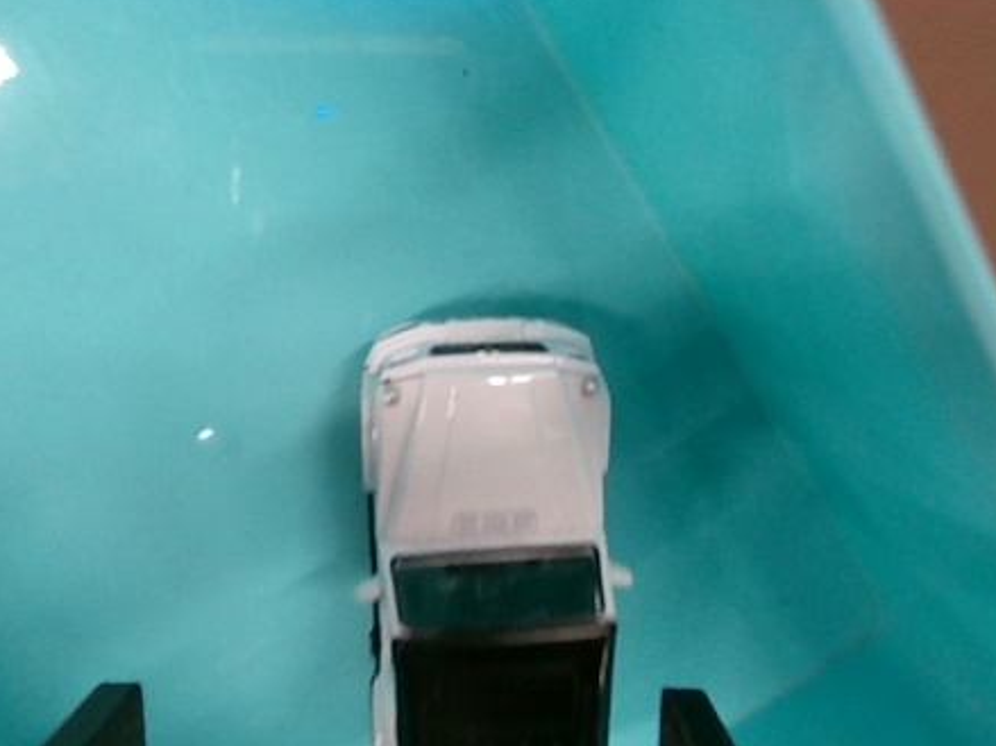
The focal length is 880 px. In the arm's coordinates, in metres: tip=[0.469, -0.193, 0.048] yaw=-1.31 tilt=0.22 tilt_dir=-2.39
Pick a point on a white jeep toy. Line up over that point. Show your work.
White jeep toy: at (486, 409)
Where the gripper would land: (410, 708)
Gap right in the image ~ 0.018 m
Gap up in the image ~ 0.050 m
Image right, in the arm's axes = (cos(yaw), sin(yaw)) = (cos(-1.31), sin(-1.31)) = (0.258, -0.966)
Image up, in the arm's axes = (-sin(yaw), cos(yaw)) = (0.966, 0.258)
Move = gap right * image right + gap up * image up = 0.018 * (0.258, -0.966) + 0.050 * (0.966, 0.258) = (0.053, -0.004) m
Target = tip + move = (0.469, -0.193) + (0.053, -0.004) = (0.522, -0.197) m
Length of the move = sqrt(0.053**2 + (-0.004)**2) = 0.053 m
Lined up to begin with (within 0.02 m)? 0.053 >= 0.02, so no
